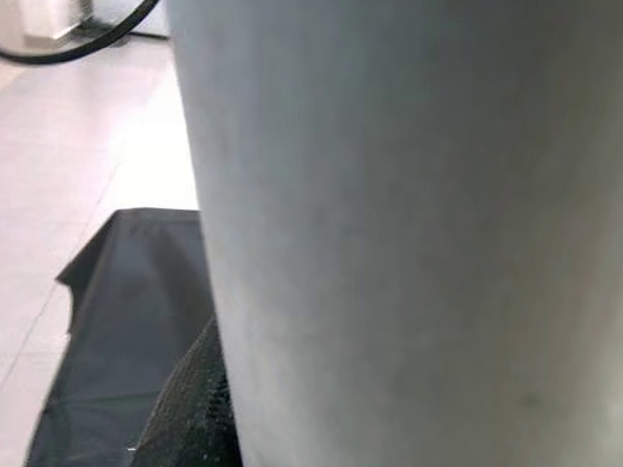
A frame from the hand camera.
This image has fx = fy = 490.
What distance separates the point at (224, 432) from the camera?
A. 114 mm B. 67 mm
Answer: B. 67 mm
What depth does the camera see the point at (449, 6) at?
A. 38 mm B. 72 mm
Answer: A. 38 mm
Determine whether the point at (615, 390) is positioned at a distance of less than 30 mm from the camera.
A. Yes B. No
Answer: B. No
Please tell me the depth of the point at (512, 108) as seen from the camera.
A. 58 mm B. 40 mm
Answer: B. 40 mm
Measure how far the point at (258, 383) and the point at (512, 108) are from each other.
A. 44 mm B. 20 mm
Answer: A. 44 mm
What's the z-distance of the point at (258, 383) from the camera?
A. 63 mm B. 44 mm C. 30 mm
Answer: A. 63 mm
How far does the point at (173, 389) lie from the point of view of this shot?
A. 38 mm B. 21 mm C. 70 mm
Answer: C. 70 mm
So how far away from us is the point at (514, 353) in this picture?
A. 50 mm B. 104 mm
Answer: A. 50 mm
